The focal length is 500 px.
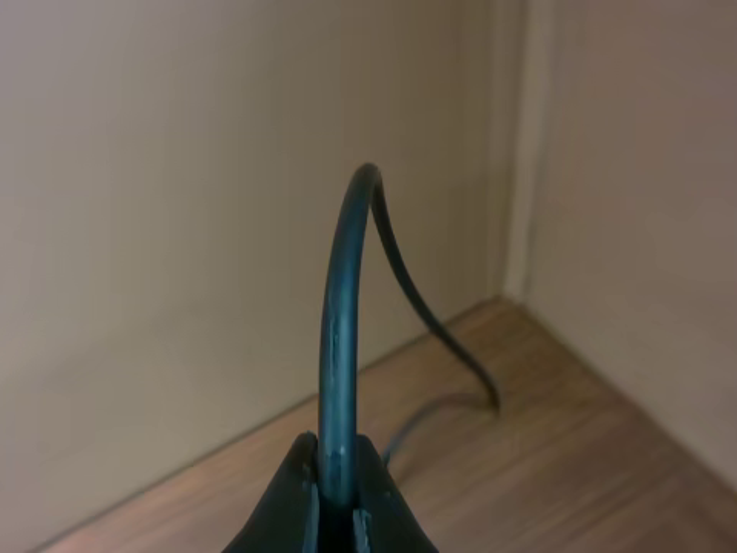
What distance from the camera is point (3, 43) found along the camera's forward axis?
0.847 ft

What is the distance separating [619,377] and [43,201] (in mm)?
542

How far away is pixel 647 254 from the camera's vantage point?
422 millimetres

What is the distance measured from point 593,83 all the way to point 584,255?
0.535ft

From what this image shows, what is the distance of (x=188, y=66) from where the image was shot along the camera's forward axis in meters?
0.31

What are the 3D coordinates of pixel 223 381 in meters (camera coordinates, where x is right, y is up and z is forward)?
(-0.148, -0.107, 0.498)

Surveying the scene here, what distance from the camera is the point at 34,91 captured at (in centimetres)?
27.8

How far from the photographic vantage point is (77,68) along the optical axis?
0.28 m

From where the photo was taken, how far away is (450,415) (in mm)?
545

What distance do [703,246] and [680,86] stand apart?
0.12 metres

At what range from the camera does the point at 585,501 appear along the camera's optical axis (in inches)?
18.42

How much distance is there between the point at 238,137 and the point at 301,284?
0.16 m

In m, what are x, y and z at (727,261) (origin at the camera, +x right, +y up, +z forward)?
(0.252, 0.010, 0.366)

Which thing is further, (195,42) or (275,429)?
(275,429)

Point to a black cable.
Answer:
(341, 307)

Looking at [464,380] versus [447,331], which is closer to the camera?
[464,380]

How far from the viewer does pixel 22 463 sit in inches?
16.93

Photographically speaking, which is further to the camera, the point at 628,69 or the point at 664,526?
the point at 664,526

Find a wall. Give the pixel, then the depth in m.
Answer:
(80, 200), 0.326 m
